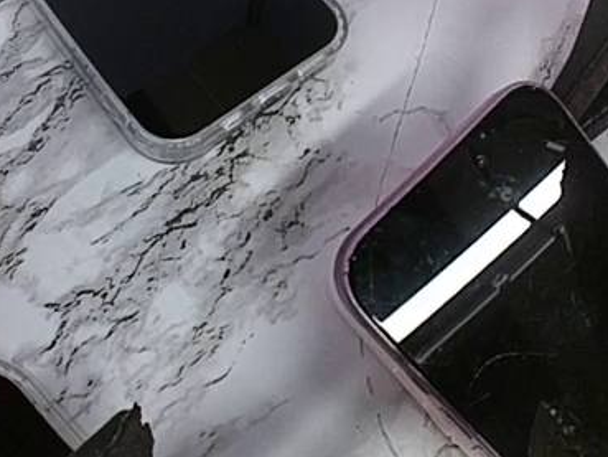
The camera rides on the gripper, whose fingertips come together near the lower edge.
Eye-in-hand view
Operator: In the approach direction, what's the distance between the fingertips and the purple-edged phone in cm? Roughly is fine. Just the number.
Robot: 3
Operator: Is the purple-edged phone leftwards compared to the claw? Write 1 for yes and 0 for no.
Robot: 0
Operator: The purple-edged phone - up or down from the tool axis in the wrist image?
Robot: up
